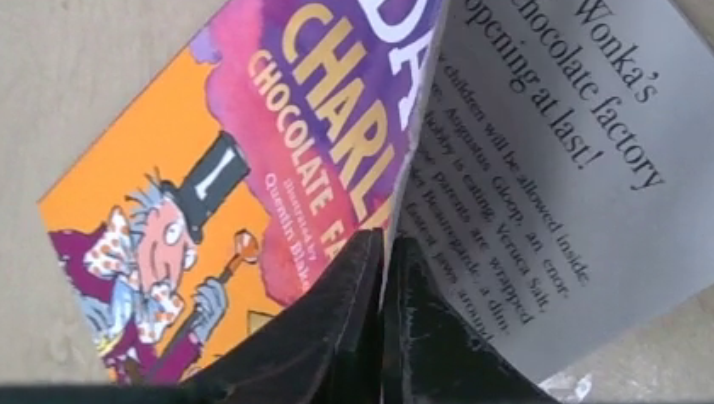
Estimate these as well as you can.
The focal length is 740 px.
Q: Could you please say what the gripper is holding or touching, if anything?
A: A book's cover
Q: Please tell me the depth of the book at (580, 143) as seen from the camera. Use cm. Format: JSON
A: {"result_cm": 16.6}
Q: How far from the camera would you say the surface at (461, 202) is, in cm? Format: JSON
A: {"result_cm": 17.9}
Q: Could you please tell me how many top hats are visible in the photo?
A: One
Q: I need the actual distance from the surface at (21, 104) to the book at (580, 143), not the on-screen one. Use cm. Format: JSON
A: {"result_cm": 20.4}
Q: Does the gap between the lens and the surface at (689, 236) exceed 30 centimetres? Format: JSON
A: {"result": false}
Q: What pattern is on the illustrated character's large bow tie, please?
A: Orange spots on white
